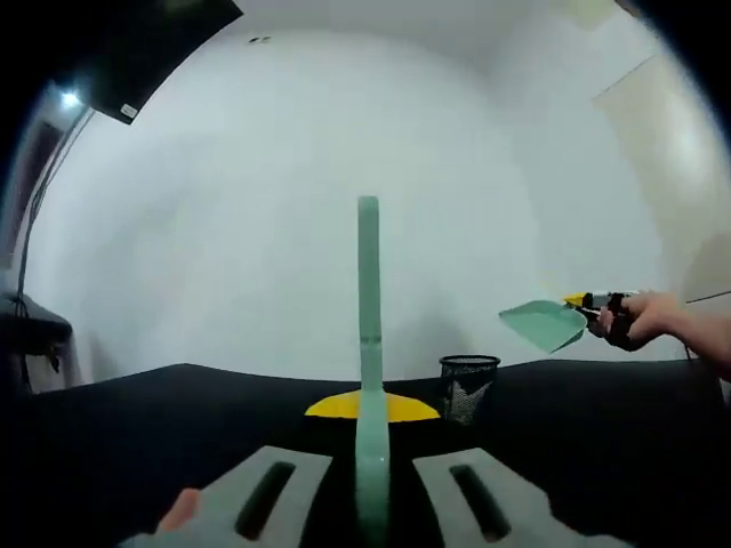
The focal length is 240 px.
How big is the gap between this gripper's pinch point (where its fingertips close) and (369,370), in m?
0.038

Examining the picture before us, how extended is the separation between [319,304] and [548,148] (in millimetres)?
1058

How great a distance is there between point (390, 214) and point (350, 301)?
26.5 centimetres

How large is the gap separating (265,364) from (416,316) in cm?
40.6

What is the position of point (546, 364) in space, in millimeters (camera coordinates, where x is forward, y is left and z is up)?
(611, -569, -273)

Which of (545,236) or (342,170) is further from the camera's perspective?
(545,236)

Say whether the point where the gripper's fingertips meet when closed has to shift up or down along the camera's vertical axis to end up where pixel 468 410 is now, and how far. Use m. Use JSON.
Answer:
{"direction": "down", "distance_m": 0.128}

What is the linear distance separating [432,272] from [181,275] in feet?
2.288

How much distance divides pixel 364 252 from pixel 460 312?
0.629 m

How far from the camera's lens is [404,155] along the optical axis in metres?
0.695

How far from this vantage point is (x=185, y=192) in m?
0.519

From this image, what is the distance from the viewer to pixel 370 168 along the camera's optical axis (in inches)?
25.95

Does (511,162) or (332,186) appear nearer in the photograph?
(332,186)

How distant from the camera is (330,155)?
2.090ft

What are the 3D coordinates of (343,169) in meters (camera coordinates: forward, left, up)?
(0.639, 0.088, 0.323)

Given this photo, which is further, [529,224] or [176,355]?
[529,224]

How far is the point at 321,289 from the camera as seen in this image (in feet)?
1.910

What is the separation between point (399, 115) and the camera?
720 millimetres

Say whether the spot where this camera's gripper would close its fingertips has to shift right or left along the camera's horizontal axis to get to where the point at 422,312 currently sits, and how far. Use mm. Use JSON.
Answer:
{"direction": "right", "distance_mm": 131}

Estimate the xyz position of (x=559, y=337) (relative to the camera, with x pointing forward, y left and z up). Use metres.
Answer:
(0.294, -0.296, -0.089)

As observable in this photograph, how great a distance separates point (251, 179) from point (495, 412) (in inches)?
30.48

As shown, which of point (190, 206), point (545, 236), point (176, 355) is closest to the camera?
point (176, 355)

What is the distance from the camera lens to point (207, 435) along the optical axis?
17.9cm

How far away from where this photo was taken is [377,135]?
686 millimetres

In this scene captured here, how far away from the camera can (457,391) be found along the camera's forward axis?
294 millimetres

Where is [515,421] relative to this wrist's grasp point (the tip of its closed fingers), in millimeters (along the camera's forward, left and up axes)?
(126, -199, -144)

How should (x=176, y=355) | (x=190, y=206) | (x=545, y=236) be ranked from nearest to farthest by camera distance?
(x=176, y=355)
(x=190, y=206)
(x=545, y=236)
